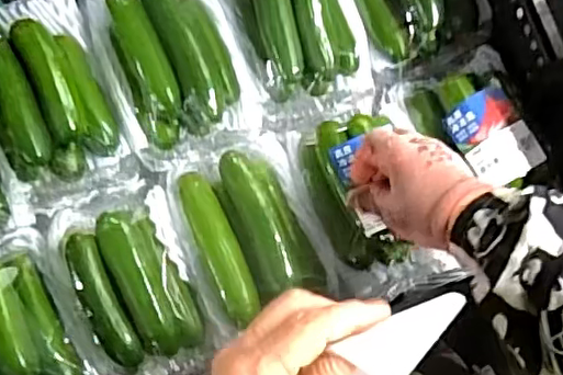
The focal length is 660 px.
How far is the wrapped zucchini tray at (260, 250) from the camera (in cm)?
56.4
